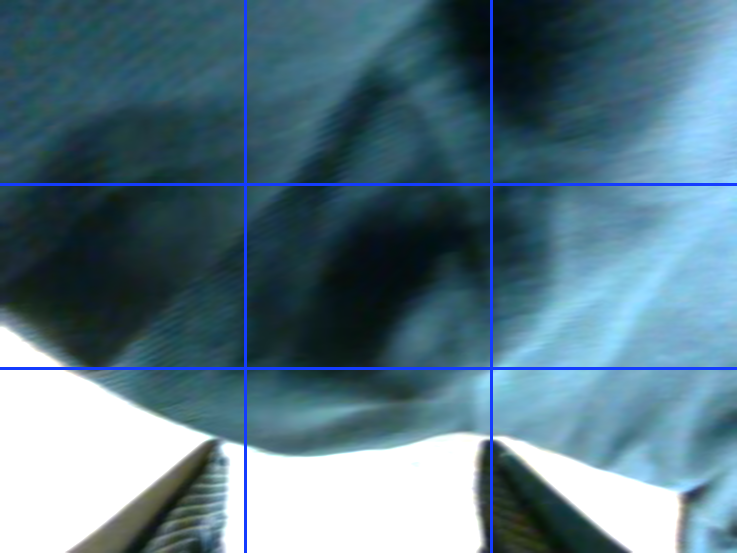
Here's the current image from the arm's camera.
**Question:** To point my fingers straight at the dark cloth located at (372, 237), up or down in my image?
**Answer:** up

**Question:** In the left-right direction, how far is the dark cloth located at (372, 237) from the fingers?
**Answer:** 0.4 cm right

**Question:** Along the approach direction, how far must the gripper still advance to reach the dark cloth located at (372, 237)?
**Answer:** 4.1 cm

